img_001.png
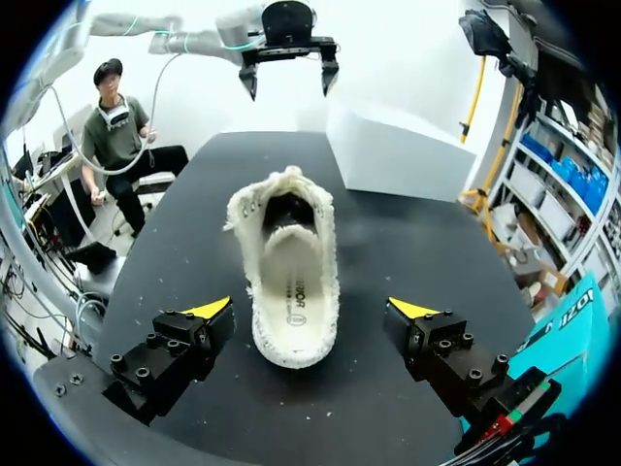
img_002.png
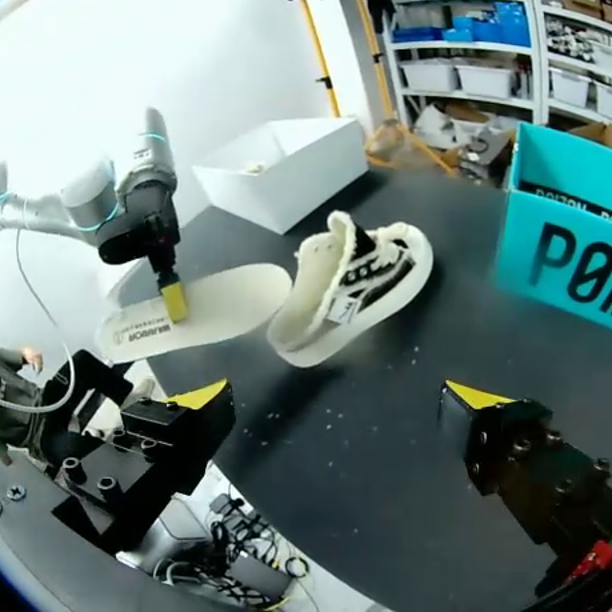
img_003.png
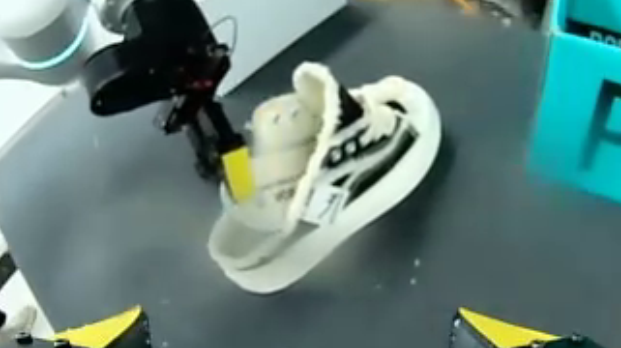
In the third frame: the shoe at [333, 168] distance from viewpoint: 32.7 centimeters
